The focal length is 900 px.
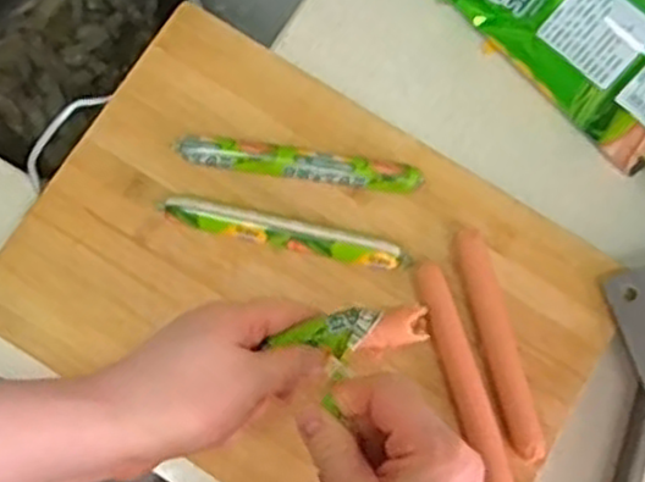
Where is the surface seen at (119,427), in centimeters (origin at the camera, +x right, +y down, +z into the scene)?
(-8.6, 7.9, 38.1)

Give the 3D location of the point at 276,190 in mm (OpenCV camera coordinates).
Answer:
(-30, -33, 582)

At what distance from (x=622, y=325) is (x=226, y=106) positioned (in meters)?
0.29

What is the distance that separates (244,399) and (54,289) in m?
0.21

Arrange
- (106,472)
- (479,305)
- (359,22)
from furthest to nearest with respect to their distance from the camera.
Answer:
(359,22), (479,305), (106,472)

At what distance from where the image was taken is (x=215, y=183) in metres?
0.58

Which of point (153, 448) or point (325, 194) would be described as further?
point (325, 194)

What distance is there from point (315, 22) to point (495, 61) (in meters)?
0.13

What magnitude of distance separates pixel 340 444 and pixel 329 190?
0.730 ft

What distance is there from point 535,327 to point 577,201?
0.322ft

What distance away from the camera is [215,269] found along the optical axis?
0.58 meters

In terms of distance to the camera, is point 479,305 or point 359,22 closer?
point 479,305

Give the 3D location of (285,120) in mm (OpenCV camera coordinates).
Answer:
(-25, -81, 600)

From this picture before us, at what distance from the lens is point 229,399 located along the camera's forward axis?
405mm

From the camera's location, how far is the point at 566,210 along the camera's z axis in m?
0.62

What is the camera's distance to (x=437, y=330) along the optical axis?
568 mm

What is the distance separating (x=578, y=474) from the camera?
57.1 cm

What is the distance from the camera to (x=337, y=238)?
22.27 inches

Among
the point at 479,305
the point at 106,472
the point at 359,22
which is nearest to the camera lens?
the point at 106,472

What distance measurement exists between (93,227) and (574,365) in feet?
1.05

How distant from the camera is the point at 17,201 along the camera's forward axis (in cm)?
59.7

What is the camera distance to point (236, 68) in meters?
0.60

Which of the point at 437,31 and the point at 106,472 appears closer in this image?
the point at 106,472
